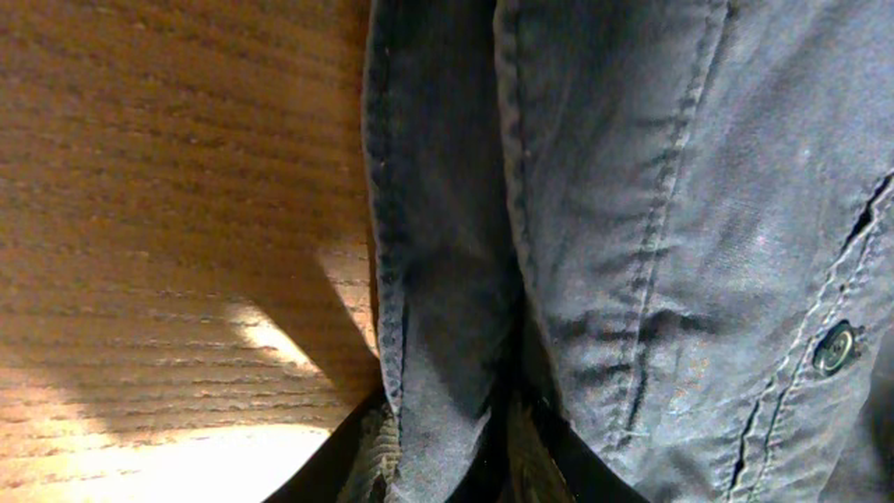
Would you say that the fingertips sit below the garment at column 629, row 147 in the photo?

Yes.

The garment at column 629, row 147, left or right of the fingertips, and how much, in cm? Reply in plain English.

The lateral offset of the garment at column 629, row 147 from the gripper fingertips is 3.3 cm right.

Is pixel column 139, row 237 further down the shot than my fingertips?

No.

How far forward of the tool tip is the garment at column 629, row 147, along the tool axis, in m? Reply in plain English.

The forward offset of the garment at column 629, row 147 from the gripper's fingertips along the gripper's axis is 0.010 m.

